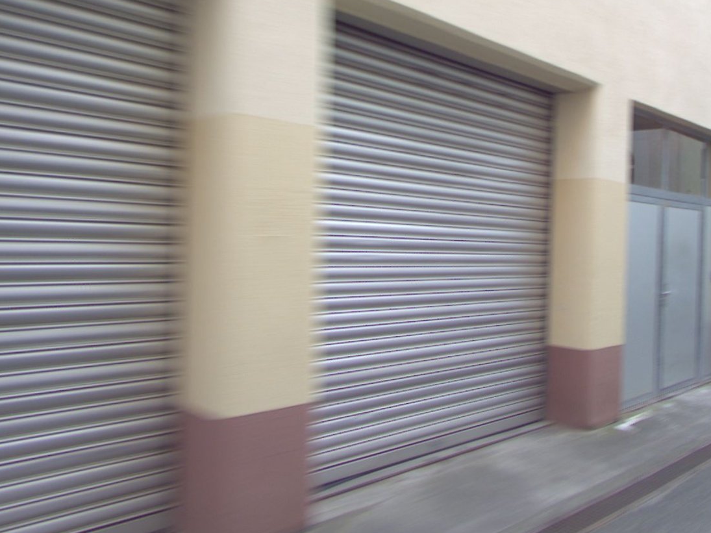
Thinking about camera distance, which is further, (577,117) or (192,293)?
(577,117)

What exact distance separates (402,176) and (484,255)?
105 cm

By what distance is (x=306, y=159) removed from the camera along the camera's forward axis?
11.1 ft

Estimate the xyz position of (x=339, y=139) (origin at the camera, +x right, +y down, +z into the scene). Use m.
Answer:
(-0.09, -0.77, 4.04)

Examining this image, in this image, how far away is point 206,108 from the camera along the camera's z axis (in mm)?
3232

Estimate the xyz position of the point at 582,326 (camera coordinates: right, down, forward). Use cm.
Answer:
(195, 50, 541)

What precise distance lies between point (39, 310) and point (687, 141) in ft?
26.1

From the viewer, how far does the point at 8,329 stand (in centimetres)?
294

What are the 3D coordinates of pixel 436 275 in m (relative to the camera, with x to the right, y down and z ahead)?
(0.60, 0.06, 4.66)

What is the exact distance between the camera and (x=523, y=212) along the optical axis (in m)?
5.42

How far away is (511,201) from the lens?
17.2 feet

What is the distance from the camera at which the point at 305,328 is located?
12.9 feet

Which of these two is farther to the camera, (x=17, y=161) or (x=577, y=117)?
(x=577, y=117)

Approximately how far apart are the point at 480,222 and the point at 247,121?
2.41m

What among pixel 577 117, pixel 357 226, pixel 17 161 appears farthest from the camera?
pixel 577 117

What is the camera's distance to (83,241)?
3144 mm

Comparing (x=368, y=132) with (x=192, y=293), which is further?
(x=368, y=132)

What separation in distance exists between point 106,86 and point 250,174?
2.62ft

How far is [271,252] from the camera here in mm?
3298

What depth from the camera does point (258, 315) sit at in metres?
3.24

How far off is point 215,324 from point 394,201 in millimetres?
1638

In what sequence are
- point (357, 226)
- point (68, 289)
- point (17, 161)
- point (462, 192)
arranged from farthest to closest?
point (462, 192), point (357, 226), point (68, 289), point (17, 161)

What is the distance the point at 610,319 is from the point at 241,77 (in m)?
3.86
